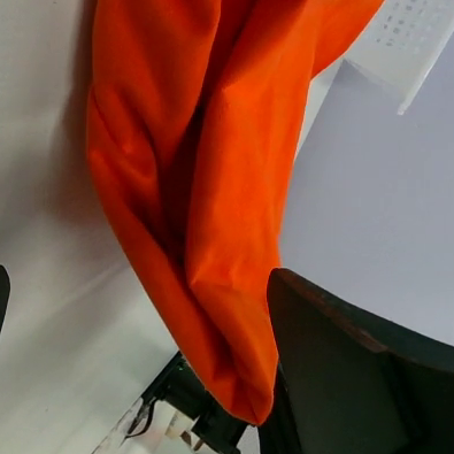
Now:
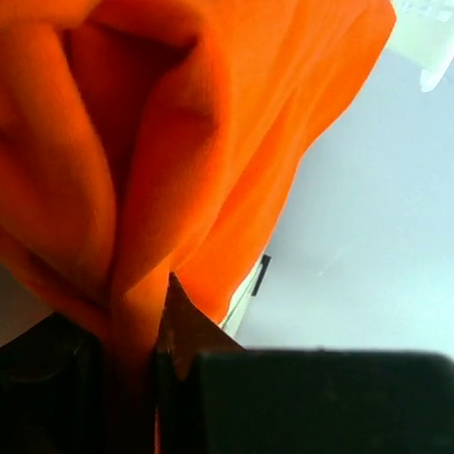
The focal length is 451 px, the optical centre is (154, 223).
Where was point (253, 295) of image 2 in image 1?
hidden
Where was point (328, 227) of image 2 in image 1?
[305, 246]
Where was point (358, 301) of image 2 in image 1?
hidden
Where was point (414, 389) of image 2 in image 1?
on the gripper
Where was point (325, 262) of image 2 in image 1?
hidden
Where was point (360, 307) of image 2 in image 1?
hidden
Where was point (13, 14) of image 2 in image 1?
out of view
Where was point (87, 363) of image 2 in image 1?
on the gripper
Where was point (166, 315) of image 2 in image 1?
on the gripper
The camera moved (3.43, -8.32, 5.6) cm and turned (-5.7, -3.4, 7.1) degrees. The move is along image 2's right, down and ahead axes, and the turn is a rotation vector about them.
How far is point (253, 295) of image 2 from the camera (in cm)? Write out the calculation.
In image 1: hidden, so can't triangulate
Estimated depth: about 89.7 cm
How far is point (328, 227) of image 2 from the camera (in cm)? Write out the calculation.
In image 1: (305, 246)
Lens distortion: small
With the camera's turn undone = (305, 246) rotated by (5.7, 3.4, -7.1) degrees = (335, 180)
Parallax in y = 180 - 227 = -47 px
Pixels from centre = 180 - 223 = -43 px
Depth = (focal length * move down - pixels from centre * move ahead) / parallax = (451 * (-8.32) - (-43) * 5.6) / (-47) = (-3752.32 - (-240.8)) / (-47) = -3511.52 / (-47) = 74.7 cm
